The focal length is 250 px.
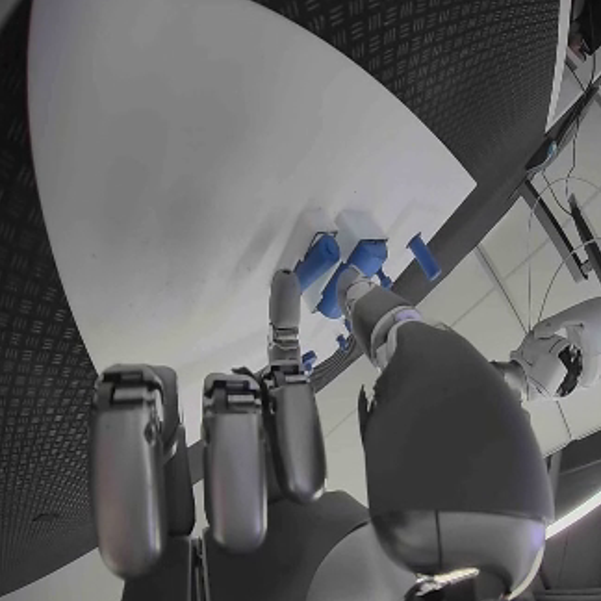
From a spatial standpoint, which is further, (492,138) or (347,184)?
(492,138)

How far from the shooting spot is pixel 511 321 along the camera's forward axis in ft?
3.425

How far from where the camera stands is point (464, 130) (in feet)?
0.548

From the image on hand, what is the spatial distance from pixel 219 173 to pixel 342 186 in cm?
7.5

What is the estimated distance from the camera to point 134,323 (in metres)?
0.110

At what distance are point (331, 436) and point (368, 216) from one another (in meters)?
1.527

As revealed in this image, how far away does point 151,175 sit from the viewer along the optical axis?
0.073 meters

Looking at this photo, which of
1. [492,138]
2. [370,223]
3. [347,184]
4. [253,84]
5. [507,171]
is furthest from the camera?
[507,171]

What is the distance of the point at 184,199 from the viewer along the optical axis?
0.290 feet

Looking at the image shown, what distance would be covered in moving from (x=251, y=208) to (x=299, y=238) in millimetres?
36

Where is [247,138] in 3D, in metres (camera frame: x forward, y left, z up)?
(0.087, 0.020, 0.049)

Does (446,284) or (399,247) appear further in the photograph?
(446,284)

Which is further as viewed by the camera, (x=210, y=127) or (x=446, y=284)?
(x=446, y=284)

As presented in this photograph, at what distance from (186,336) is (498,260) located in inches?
57.75

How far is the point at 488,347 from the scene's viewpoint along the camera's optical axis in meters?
1.145

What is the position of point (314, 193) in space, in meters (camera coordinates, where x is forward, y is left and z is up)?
(0.132, -0.007, 0.046)

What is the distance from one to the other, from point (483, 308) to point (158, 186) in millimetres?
1513

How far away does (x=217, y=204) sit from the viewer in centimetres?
10.0

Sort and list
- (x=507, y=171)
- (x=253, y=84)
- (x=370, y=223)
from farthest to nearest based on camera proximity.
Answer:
(x=507, y=171) > (x=370, y=223) > (x=253, y=84)

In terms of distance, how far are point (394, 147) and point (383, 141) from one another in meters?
0.014

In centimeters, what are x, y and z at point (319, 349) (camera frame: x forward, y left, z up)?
(40.3, -3.2, -6.4)

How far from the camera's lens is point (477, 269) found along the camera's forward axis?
116.2 cm

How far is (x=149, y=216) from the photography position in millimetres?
82
